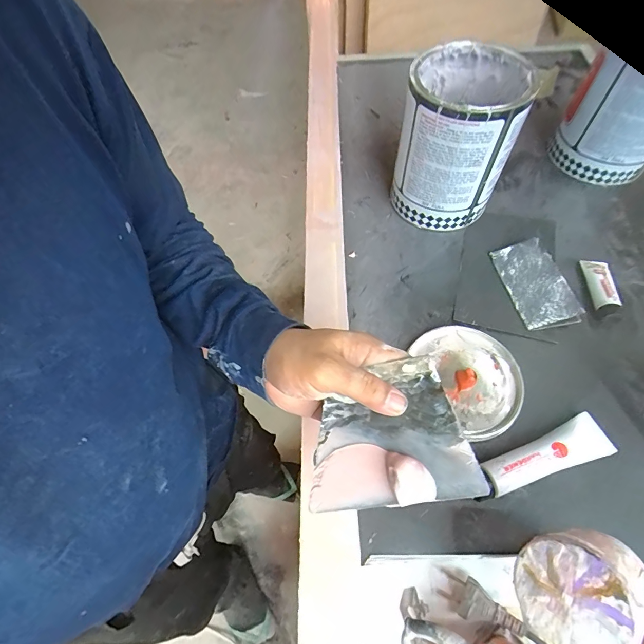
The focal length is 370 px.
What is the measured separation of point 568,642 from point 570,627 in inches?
0.43

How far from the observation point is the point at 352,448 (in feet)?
0.864

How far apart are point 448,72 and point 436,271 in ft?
0.911

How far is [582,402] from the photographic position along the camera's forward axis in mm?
464

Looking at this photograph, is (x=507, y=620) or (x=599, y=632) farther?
(x=507, y=620)

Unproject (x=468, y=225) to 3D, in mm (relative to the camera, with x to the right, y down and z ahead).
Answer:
(234, -155, 598)

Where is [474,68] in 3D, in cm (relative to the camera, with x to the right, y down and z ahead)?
(21.4, -35.5, 52.5)

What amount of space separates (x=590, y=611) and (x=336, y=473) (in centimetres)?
19.9

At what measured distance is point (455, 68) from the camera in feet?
1.730

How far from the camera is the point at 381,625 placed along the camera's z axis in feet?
1.209

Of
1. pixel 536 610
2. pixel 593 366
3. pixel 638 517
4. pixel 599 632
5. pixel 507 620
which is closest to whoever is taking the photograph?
pixel 599 632

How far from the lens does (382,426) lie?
0.881 ft

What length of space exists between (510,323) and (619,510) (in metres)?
0.243

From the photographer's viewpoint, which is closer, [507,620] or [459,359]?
[507,620]

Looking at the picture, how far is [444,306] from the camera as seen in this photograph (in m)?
0.572

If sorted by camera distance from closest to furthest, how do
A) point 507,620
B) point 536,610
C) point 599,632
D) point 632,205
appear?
point 599,632 → point 536,610 → point 507,620 → point 632,205

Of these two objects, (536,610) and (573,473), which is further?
(573,473)

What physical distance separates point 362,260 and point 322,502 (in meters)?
0.445

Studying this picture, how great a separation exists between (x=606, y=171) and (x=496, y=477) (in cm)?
54.1

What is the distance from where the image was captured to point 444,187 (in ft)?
1.777

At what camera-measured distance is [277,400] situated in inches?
12.14

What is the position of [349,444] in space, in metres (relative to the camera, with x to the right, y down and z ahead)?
(0.020, 0.087, 0.266)

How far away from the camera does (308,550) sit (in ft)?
1.069
